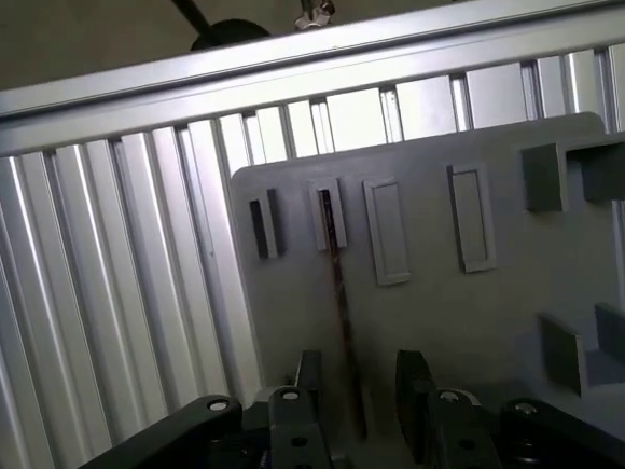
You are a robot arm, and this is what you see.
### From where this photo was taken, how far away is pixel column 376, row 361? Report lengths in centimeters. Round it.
24 centimeters from the camera.

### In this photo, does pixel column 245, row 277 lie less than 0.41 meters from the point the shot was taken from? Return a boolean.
true

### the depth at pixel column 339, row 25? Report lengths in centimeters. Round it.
I'd say 23 centimeters.

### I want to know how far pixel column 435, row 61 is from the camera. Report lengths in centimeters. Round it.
23 centimeters from the camera.

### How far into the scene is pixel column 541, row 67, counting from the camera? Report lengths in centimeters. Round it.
Its depth is about 23 centimeters.

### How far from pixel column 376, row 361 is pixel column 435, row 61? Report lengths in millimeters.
Around 172 millimeters, point to point.

